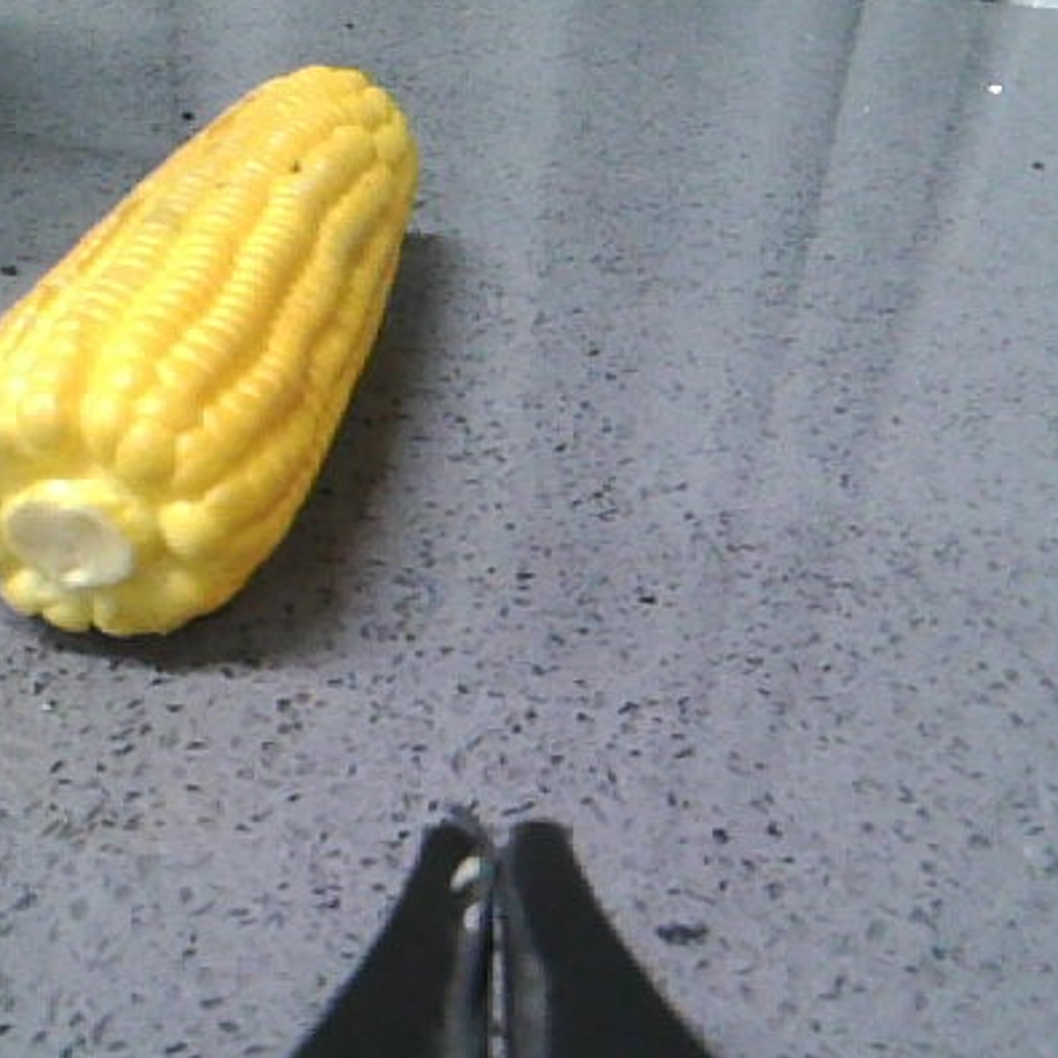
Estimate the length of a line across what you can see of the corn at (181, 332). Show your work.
True span ≈ 5.0 cm
Edge pixels: (87, 236), (319, 473)
Span in pixels = √((319 − 87)² + (473 − 236)²) = 332 px
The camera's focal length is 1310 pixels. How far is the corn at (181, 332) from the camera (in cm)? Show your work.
Distance = focal length × true span / span in pixels = 1310 × 5.0 / 332 = 19.7 cm
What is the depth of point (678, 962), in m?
0.160
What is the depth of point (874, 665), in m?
0.209
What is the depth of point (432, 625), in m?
0.206
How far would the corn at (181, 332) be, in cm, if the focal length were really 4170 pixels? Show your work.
Distance = focal length × true span / span in pixels = 4170 × 5.0 / 332 = 62.8 cm
